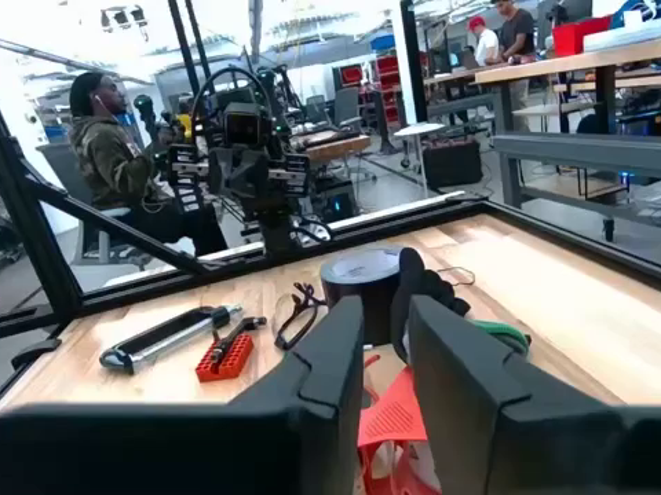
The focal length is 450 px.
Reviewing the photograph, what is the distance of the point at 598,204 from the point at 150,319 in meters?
1.68

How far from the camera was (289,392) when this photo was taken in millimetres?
61

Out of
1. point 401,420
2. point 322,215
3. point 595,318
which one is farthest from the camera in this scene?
point 322,215

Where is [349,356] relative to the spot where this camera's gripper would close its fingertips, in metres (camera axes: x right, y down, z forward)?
(-0.010, 0.000, -0.037)

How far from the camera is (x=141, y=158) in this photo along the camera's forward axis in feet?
8.33

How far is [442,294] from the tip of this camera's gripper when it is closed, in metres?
0.33

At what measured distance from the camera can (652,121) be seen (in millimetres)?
2815

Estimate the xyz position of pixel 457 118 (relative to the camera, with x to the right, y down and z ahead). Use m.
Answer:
(1.597, -1.616, 5.539)

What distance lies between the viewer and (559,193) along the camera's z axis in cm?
190.1

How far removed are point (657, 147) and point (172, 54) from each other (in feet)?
15.03

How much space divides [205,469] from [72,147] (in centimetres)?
287.2

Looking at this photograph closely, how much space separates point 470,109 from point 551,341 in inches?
217.81

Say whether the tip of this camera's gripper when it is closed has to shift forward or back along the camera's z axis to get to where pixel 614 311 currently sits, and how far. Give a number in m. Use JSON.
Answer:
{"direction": "forward", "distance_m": 0.313}

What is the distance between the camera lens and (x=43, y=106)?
426.4 cm

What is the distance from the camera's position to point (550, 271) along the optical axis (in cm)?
52.7

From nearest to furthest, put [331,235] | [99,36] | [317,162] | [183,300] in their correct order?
[183,300] < [331,235] < [317,162] < [99,36]

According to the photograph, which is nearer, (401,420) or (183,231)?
(401,420)

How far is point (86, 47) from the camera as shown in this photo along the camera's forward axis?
435.9cm

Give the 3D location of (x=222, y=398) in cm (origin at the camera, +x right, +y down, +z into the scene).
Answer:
(-10.4, 14.6, 43.4)

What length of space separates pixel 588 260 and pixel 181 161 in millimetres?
523

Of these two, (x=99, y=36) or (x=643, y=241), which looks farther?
(x=99, y=36)

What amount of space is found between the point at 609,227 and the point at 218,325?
8.381 feet

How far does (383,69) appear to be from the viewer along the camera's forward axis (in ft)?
16.98

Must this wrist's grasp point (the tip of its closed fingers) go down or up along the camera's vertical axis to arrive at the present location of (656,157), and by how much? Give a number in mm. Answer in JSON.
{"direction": "up", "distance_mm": 289}

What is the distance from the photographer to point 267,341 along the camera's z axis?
1.708 ft

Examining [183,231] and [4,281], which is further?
[4,281]

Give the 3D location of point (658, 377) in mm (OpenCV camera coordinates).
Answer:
(249, 99, 330)
